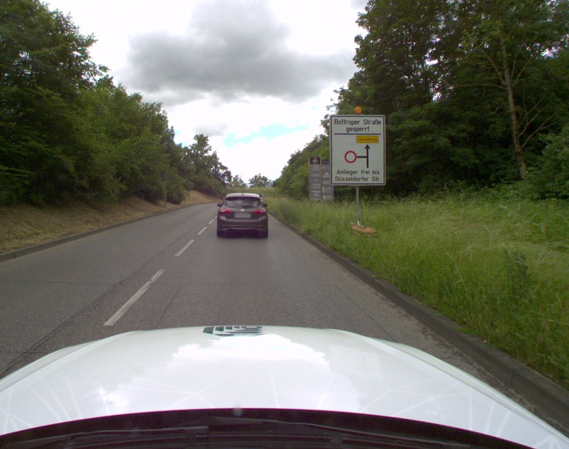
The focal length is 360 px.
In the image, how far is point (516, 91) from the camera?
19159 mm

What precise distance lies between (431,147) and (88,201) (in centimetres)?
1792

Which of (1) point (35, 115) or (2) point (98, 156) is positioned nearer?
(1) point (35, 115)

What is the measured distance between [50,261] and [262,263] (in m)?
4.65

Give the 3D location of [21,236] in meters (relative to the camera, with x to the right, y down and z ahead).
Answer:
(-8.15, 0.41, 10.17)

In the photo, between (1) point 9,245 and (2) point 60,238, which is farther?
(2) point 60,238

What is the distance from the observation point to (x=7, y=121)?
38.0ft

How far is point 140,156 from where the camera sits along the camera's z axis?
2191cm

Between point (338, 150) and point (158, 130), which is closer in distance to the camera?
point (338, 150)

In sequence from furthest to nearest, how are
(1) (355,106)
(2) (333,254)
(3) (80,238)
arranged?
(1) (355,106), (3) (80,238), (2) (333,254)

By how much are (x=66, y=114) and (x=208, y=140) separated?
56.8 meters

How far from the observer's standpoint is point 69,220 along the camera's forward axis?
14.0m

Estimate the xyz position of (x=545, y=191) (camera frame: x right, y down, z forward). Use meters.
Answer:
(8.45, -1.16, 13.49)

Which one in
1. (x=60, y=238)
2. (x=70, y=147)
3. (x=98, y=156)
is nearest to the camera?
(x=60, y=238)

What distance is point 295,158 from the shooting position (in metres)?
36.6

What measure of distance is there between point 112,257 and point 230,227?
431cm

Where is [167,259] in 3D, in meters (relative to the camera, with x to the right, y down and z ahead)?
(-2.71, 0.79, 8.04)

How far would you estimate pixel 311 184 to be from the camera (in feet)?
70.2

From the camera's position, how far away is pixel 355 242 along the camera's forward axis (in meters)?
7.90

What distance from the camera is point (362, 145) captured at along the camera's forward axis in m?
10.8

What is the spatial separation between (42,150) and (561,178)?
17549 mm

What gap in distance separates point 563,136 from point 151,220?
1752 centimetres

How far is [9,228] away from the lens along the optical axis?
10.4 metres
